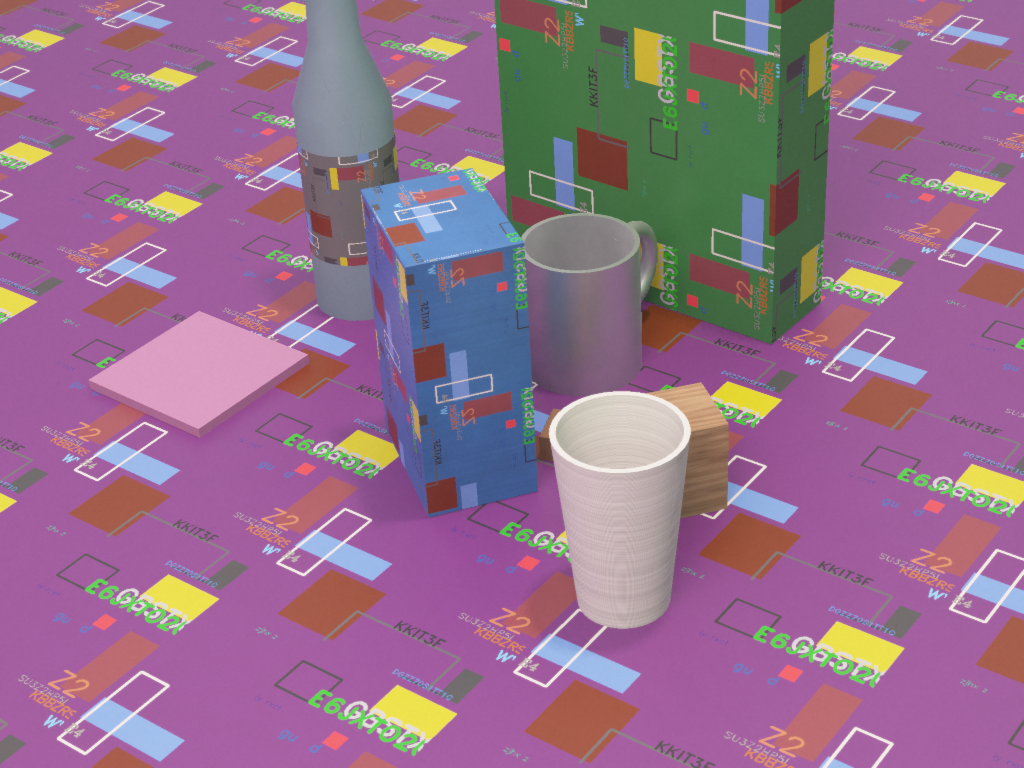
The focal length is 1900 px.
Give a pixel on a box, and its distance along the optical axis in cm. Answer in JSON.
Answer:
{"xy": [452, 339], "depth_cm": 96.8}

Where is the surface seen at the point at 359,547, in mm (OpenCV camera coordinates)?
(-81, 87, 1006)

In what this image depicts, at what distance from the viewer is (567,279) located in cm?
107.0

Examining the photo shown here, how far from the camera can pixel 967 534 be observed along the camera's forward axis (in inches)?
38.92

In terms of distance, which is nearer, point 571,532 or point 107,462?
point 571,532

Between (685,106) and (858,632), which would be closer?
(858,632)

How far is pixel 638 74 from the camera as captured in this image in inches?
43.81

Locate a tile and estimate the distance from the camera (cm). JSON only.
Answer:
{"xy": [199, 373], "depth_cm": 114.3}

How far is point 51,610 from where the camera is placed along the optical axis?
0.976 m

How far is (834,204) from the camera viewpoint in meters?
1.289

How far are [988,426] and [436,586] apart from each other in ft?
1.082

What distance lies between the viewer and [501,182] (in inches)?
52.80

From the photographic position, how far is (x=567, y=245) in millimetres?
1132

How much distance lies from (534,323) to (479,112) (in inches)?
14.87

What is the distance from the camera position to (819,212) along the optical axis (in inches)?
45.00

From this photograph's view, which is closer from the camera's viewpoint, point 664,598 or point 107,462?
point 664,598

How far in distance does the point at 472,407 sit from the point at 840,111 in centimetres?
53.5

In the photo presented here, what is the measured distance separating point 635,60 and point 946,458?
291mm

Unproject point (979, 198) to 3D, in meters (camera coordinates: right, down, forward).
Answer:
(0.317, -0.126, 1.286)
